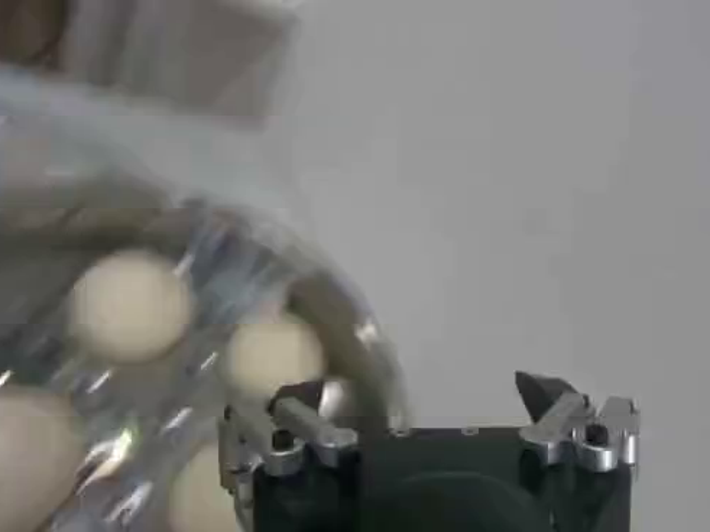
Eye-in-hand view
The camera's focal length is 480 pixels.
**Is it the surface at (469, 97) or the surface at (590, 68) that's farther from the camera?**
surface at (469, 97)

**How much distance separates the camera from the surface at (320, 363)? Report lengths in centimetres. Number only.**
40.0

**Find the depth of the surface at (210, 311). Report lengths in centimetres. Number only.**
41.2

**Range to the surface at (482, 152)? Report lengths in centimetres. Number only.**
54.8

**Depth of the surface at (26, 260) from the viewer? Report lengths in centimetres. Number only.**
35.5

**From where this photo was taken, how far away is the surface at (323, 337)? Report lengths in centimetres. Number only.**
41.1

